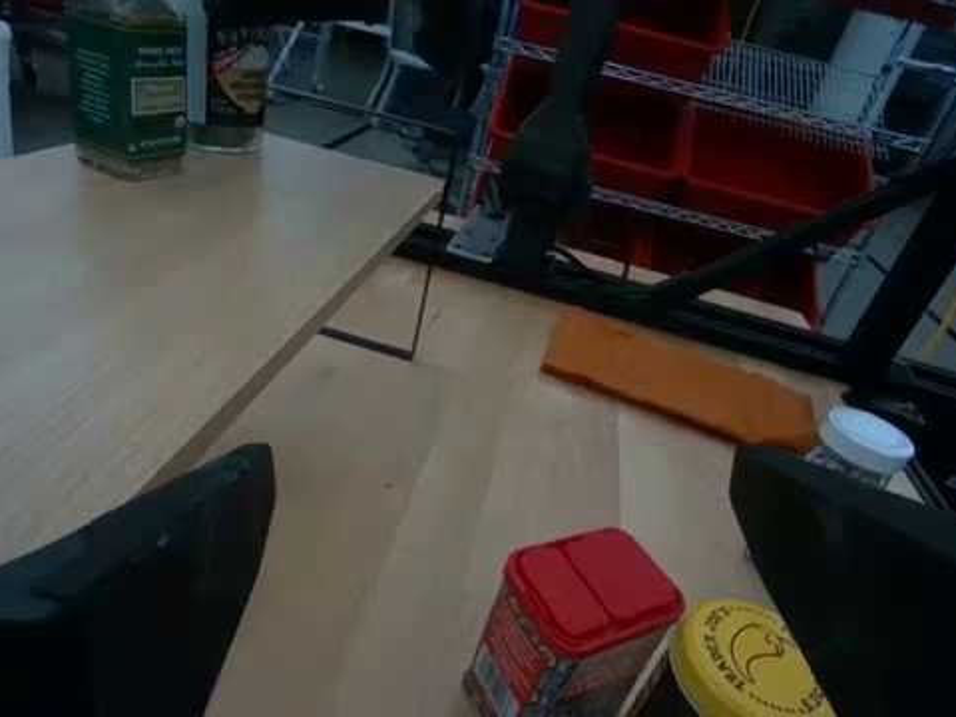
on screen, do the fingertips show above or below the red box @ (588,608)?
The fingertips appear above the red box @ (588,608) in the picture.
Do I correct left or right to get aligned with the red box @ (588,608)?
The side of the gripper that the red box @ (588,608) is on is the right.
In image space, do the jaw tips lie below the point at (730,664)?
No.
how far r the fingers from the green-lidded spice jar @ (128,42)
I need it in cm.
The green-lidded spice jar @ (128,42) is located 30.7 cm from the end effector's fingertips.
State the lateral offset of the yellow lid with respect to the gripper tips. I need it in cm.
Relative to the jaws, the side-to-side position of the yellow lid is 8.0 cm right.
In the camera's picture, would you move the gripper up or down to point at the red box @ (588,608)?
To aim directly at the red box @ (588,608), the end effector must shift, in its own camera frame, down.
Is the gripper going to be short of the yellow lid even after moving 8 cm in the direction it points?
No.
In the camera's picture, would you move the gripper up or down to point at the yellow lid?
To point right at the yellow lid, the image-frame shift for the gripper is down.
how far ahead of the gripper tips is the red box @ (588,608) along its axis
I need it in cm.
For the fingertips to be even with the red box @ (588,608), the arm must advance 9.7 cm.
